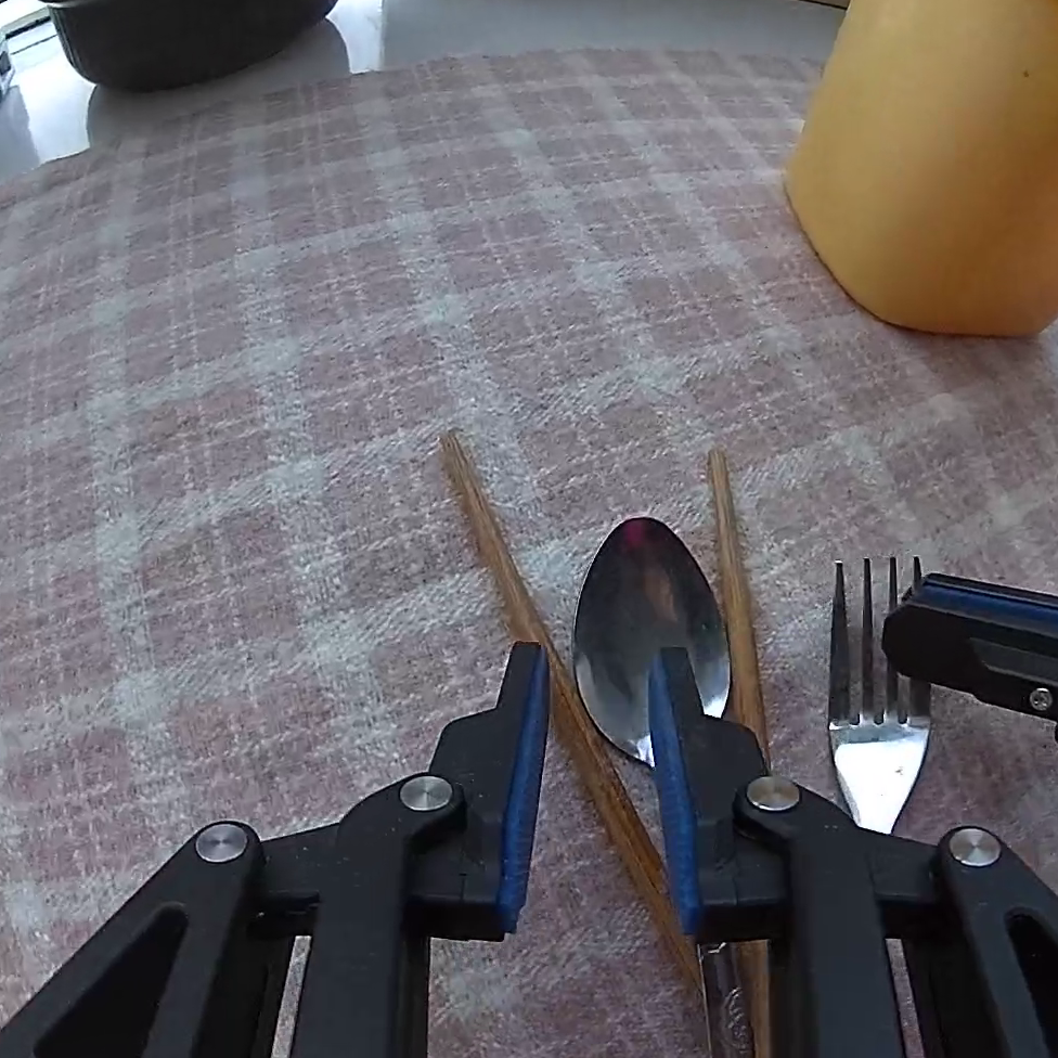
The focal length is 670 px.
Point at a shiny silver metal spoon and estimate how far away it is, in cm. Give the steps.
Position in the image: (646, 621)
Edge pixels: (572, 670), (717, 607)
Apparent size = √((717 − 572)² + (670 − 607)²) = 158 px
Real size ≈ 3.4 cm
Distance from the camera = focal length × real size ÷ apparent size = 670 × 3.4 ÷ 158 = 14.4 cm
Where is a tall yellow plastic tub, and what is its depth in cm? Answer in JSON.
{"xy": [993, 139], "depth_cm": 13.8}
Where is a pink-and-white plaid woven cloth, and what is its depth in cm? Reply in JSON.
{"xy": [180, 421], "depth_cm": 14.6}
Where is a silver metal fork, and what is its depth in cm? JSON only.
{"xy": [880, 761], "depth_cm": 13.6}
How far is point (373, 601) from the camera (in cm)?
13.7
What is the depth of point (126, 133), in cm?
19.5
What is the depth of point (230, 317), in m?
0.163
